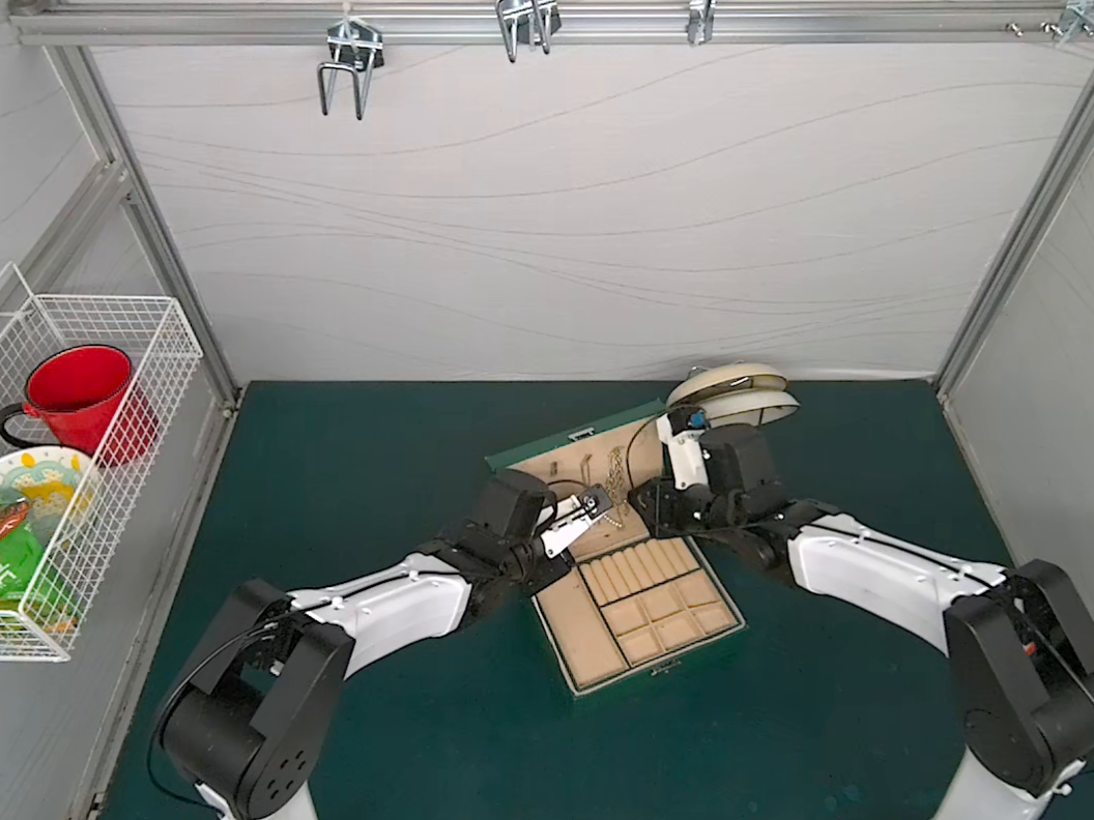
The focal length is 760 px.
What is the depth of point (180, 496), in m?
1.154
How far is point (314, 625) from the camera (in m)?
0.514
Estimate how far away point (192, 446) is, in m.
1.187
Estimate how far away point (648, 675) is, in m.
0.869
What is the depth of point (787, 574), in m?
0.685
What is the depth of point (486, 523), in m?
0.733
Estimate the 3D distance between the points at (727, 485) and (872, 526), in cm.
14.7
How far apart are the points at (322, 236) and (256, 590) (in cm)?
67.3
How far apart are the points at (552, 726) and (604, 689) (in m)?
0.081
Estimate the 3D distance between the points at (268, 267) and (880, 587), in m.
0.914
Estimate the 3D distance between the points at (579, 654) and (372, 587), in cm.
38.1
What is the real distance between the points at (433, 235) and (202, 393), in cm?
48.5
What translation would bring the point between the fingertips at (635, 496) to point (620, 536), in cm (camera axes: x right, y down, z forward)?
-1.5, 5.5, 4.9
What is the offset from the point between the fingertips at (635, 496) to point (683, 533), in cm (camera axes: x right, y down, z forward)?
4.5, 3.7, -8.4
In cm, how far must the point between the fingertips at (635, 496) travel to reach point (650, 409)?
10.9
